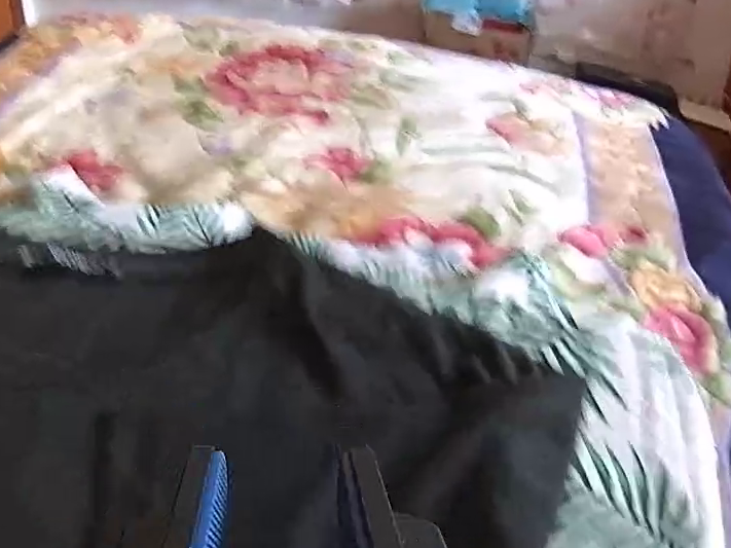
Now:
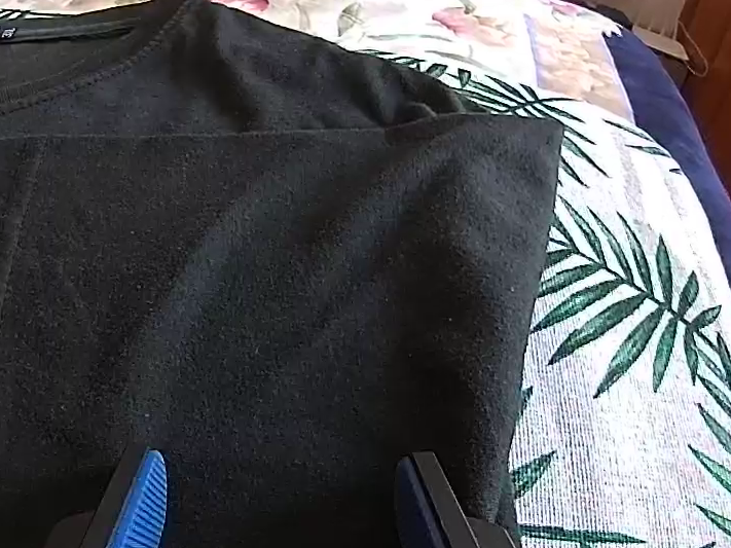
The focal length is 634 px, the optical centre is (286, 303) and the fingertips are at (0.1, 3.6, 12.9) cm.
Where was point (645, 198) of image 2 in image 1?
[657, 426]
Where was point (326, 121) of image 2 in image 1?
[399, 390]
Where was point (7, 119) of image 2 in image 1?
[132, 377]
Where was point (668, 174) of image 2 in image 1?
[681, 393]
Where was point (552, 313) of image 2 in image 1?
out of view
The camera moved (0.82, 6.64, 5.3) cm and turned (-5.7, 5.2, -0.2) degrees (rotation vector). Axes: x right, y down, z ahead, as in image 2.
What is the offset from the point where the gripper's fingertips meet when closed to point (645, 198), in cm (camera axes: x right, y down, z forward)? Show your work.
In image 1: (657, 426)
Lens distortion: too large to triangulate
Estimated depth: about 20.0 cm
Right of the camera: about 12.9 cm
Down from the camera: about -3.8 cm
Offset = (right, down, depth) - fingertips = (12.9, -3.8, 20.0) - (0.1, 3.6, 12.9) = (12.8, -7.4, 7.1) cm
Between the fingers? no
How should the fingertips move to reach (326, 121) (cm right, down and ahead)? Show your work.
In image 1: (399, 390)
Lens distortion: small
Corrected for the turn = (399, 390) rotated by (5.7, -5.2, 0.2) degrees = (339, 326)
Shift in y = 326 - 121 = 205 px
Pixels from centre = 326 - 303 = 23 px
Depth = (focal length * move down - pixels from centre * move ahead) / shift = (634 * 6.64 - 23 * 5.3) / 205 = (4209.76 - 121.9) / 205 = 4087.86 / 205 = 19.9 cm
Right of the camera: about 1.3 cm
Down from the camera: about -5.9 cm
Offset = (right, down, depth) - fingertips = (1.3, -5.9, 19.9) - (0.1, 3.6, 12.9) = (1.2, -9.5, 7.0) cm
Between the fingers? no
